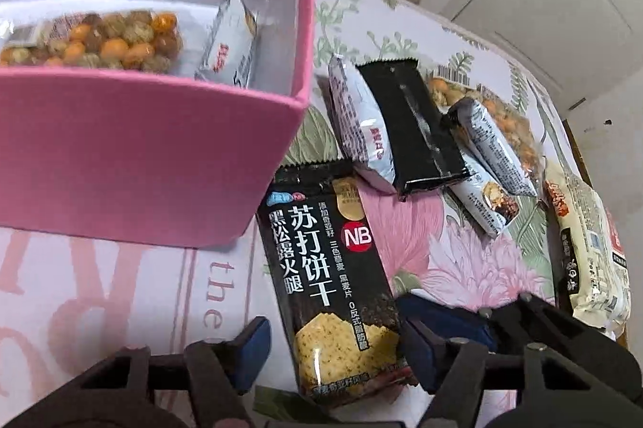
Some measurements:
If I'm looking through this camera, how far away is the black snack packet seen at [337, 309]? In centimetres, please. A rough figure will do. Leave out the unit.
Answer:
16
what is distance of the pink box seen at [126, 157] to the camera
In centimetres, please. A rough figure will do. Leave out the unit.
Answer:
9
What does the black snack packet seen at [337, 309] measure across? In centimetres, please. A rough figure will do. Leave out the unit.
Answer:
5
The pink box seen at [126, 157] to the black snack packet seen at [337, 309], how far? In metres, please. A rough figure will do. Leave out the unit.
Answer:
0.11
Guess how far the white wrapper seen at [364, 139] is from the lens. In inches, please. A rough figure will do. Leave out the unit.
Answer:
8
